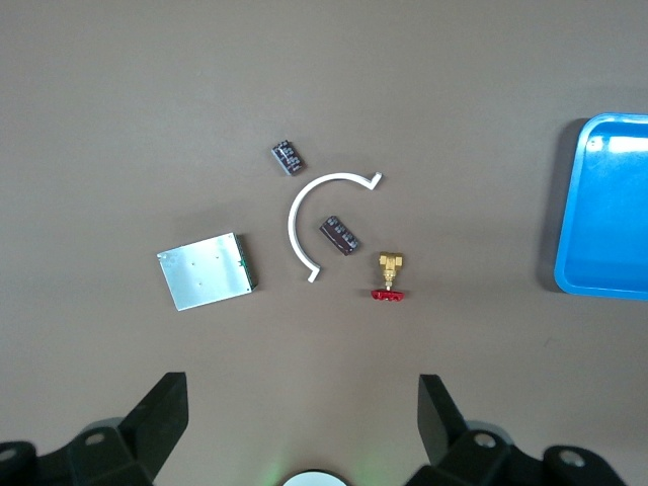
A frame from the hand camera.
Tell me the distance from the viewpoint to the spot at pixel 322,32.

57.5 centimeters

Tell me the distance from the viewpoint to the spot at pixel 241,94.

59.9 centimeters

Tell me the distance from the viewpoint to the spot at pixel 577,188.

56.0 centimeters

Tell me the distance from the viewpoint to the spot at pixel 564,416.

65.7 centimeters

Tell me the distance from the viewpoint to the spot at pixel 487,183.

59.8 centimeters

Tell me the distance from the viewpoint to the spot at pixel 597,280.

60.7 centimeters

